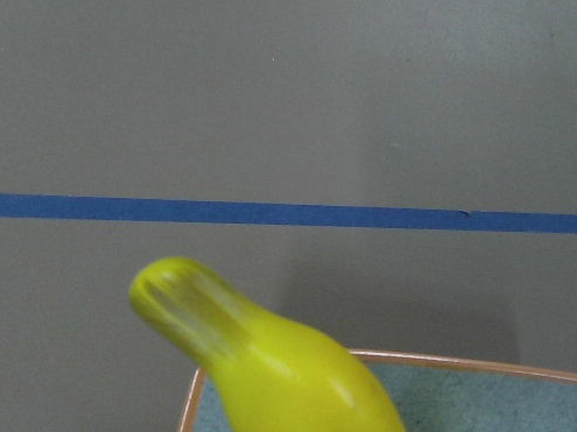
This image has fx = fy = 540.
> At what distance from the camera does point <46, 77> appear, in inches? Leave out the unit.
9.6
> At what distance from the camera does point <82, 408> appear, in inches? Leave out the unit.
9.2
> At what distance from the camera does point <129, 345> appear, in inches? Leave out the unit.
9.5
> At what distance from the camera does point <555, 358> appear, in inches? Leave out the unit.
10.9
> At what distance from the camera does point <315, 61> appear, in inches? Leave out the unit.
10.5
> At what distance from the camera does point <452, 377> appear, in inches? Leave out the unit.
8.1
